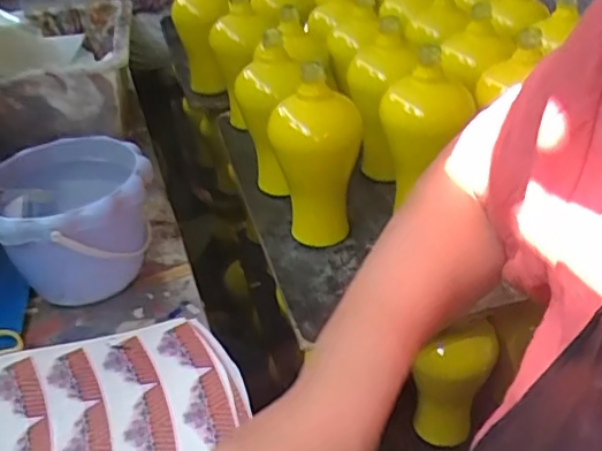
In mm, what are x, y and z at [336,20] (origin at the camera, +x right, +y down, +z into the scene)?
(56, -321, 1026)

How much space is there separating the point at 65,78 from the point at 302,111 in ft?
0.957

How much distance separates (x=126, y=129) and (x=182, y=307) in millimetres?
418

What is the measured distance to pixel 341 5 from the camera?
1.069 metres

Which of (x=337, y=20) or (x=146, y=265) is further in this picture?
(x=337, y=20)

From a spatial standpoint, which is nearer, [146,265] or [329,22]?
[146,265]

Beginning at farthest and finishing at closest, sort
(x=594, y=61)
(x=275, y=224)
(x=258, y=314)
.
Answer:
(x=258, y=314)
(x=275, y=224)
(x=594, y=61)

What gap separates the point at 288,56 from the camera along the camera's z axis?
2.604 feet

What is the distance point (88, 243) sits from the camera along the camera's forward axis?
1.780 ft

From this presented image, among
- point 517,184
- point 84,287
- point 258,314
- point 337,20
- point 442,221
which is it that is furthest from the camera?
point 258,314

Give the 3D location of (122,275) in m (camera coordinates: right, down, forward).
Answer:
(-0.167, 0.047, 0.608)

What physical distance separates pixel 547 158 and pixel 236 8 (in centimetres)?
84.6

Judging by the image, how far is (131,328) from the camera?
580mm

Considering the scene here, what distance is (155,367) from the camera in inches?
21.24

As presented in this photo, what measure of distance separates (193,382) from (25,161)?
0.968 ft

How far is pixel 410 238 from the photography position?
427mm

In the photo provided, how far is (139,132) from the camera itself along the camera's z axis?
0.975 meters

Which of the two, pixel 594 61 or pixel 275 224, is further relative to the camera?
pixel 275 224

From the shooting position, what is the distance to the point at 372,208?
85.7cm

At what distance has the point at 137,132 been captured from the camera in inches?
37.94

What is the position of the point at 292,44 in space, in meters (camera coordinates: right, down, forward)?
(-0.011, -0.248, 0.898)

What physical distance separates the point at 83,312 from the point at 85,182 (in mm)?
149

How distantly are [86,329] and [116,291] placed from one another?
54mm
